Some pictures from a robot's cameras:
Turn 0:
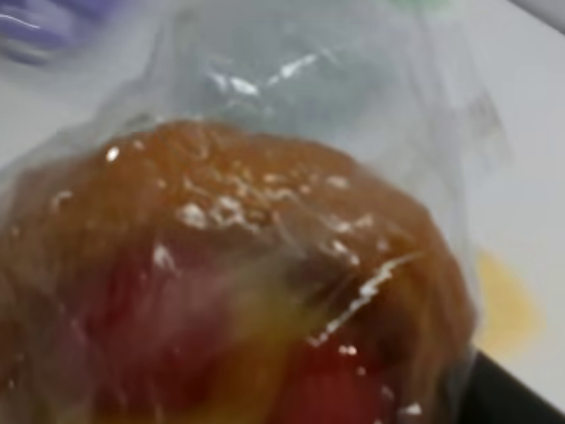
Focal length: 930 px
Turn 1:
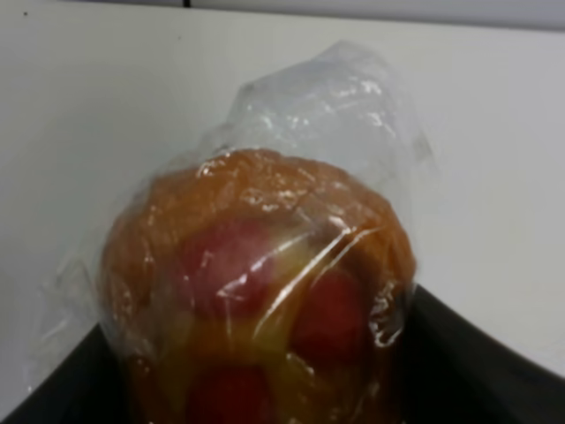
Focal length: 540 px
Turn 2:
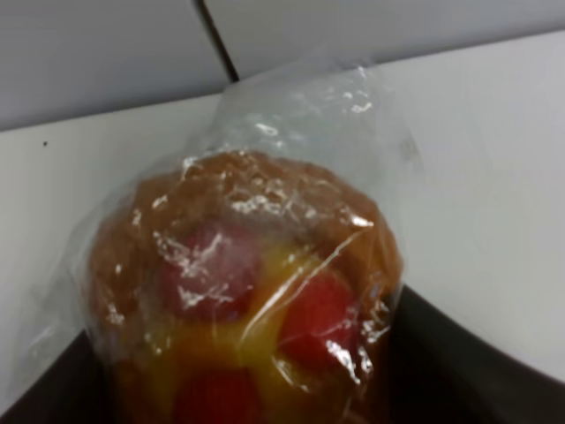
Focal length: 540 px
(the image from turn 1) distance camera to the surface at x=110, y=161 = 25.8 cm.
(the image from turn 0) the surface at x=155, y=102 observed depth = 40.8 cm.
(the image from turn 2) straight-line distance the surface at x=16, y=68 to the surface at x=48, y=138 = 3.8 cm.
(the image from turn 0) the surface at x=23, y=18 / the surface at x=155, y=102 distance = 6.7 cm.
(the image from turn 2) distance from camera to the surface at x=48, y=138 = 22.4 cm.
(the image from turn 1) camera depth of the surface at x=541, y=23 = 30.2 cm.
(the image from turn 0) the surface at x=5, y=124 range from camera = 39.8 cm.
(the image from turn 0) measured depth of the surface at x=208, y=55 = 41.5 cm.
